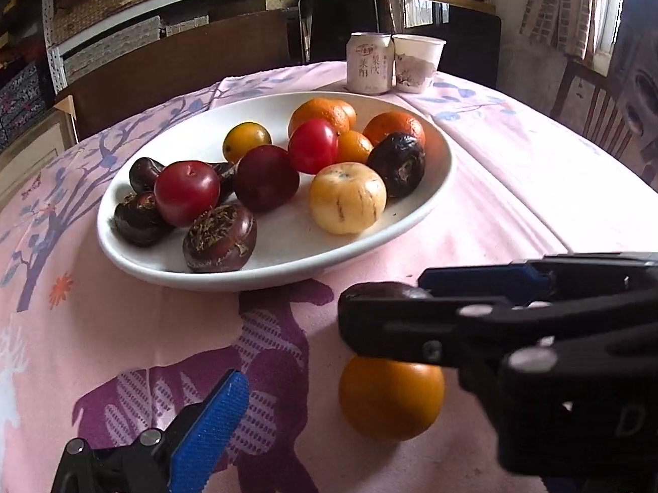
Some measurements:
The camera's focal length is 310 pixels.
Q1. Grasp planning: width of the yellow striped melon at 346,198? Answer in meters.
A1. 0.040 meters.

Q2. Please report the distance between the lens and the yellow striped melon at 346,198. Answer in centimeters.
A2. 14.5 centimeters.

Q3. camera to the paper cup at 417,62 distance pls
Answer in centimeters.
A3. 33.4 centimeters.

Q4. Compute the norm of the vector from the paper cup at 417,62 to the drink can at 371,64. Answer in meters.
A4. 0.063 meters.

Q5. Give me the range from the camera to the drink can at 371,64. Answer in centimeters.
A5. 33.1 centimeters.

